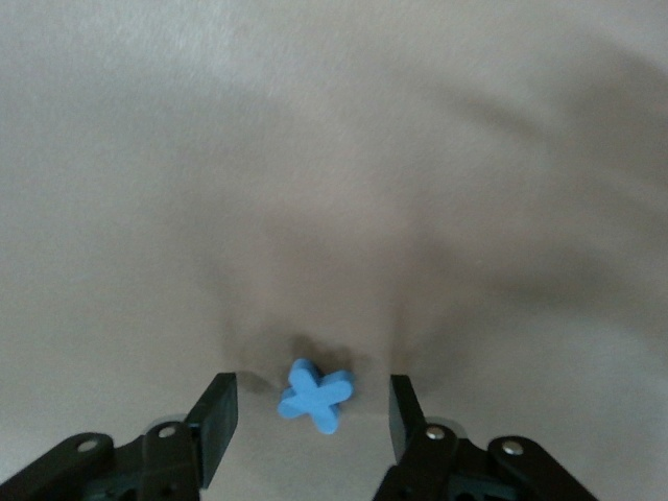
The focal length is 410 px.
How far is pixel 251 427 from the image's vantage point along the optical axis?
0.161m

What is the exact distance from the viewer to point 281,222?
14.2 centimetres

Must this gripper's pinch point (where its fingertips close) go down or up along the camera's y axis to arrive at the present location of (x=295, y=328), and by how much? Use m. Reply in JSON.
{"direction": "up", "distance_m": 0.035}

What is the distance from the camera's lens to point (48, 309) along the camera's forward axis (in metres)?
0.151

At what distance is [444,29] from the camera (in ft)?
0.418

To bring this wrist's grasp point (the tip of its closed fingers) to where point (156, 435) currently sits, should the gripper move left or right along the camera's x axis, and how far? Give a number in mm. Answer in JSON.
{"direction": "left", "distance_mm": 40}

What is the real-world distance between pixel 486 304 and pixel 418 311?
0.025 metres

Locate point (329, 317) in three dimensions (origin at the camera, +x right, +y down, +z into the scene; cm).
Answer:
(-0.3, 2.3, 15.0)

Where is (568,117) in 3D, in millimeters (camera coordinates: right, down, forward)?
(76, -46, 133)

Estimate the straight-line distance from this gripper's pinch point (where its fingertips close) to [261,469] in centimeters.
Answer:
3.3

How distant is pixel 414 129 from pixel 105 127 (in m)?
0.104

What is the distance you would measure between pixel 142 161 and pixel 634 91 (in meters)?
0.165

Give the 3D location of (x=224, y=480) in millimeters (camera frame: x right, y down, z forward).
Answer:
(-47, 94, 167)

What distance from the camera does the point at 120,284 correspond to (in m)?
0.149

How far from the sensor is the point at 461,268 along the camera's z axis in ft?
0.476

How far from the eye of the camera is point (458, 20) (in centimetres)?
12.7

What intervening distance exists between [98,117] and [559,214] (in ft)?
0.530

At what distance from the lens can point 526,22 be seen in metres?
0.127

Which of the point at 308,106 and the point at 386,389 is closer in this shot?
the point at 308,106

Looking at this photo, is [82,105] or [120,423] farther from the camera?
[120,423]

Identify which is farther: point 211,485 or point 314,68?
point 211,485

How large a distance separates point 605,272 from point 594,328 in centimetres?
2.1

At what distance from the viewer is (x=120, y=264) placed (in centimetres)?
14.7

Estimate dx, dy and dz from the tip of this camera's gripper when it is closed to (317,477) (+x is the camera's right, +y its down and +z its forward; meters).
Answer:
(0.002, 0.030, 0.002)

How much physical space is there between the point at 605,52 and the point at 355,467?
0.572 ft
